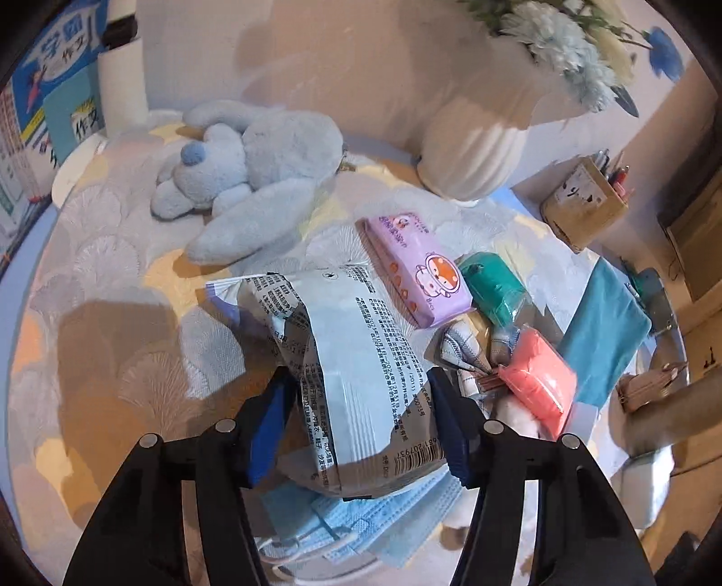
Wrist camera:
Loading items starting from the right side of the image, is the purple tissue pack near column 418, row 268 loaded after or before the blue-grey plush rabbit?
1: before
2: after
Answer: 1
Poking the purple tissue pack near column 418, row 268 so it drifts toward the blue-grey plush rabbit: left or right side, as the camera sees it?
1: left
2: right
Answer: 2
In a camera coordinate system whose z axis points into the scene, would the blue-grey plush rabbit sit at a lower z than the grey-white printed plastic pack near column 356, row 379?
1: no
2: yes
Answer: 1
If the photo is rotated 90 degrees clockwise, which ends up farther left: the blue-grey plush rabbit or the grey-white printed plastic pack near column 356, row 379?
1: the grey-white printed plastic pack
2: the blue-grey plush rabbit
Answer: 1
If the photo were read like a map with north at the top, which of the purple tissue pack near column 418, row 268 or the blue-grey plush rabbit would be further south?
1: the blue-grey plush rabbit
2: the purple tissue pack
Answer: 2
